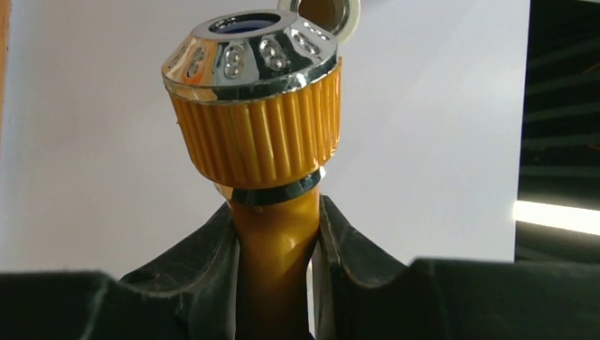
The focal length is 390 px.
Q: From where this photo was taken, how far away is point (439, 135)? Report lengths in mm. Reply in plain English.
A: Point (439, 135) sits 754 mm from the camera.
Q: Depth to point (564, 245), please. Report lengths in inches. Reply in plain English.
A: From where the picture was taken, point (564, 245) is about 73.2 in away.
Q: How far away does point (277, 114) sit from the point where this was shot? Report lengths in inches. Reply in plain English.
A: Point (277, 114) sits 3.3 in from the camera.
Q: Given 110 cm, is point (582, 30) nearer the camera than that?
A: no
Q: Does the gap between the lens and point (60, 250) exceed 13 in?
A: yes
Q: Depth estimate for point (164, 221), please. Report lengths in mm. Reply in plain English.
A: In camera coordinates, point (164, 221) has a depth of 650 mm.
